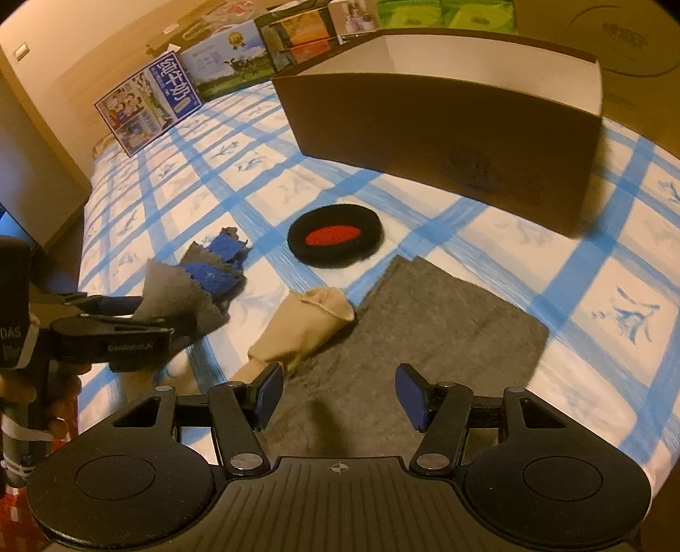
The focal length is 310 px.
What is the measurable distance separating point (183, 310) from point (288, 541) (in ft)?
0.795

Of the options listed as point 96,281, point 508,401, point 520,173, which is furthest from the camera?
point 96,281

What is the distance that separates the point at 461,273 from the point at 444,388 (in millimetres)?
159

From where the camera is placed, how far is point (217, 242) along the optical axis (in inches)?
12.34

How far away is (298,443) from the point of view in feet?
0.617

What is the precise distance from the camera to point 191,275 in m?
0.264

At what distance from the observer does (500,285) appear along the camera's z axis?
0.218m

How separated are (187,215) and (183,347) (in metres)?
0.220

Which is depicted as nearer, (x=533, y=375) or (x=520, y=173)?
(x=533, y=375)

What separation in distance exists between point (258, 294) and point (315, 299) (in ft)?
0.235

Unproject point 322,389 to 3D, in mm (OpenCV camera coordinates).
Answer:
(-12, 64, 204)

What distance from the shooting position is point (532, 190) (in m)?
0.217

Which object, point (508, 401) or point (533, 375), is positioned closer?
point (508, 401)

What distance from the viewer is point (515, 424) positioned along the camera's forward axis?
0.216ft

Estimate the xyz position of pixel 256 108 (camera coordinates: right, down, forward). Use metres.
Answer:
(-0.182, -0.404, 0.593)

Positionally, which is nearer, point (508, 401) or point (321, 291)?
point (508, 401)

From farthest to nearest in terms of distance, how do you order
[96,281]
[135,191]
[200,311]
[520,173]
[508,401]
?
[135,191]
[96,281]
[200,311]
[520,173]
[508,401]

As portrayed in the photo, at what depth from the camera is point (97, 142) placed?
1.129 m

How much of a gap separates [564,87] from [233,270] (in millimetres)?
471

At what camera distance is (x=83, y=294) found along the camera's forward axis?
0.224 meters

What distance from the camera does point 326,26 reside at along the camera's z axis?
57.1 cm

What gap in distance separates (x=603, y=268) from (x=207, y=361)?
34.5cm

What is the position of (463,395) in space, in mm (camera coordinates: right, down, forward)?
(37, 30, 87)
